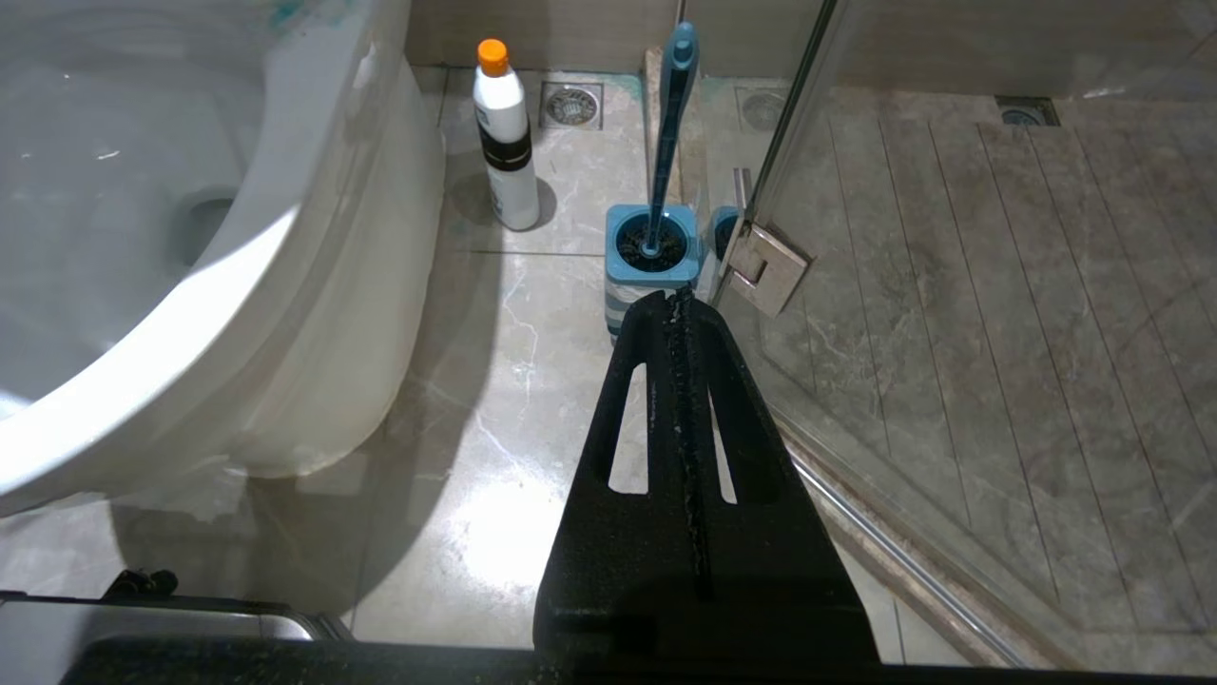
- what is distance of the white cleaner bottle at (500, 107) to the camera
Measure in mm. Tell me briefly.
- I'd estimate 657 millimetres.
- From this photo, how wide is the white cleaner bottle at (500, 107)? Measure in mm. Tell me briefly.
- 55 millimetres or so.
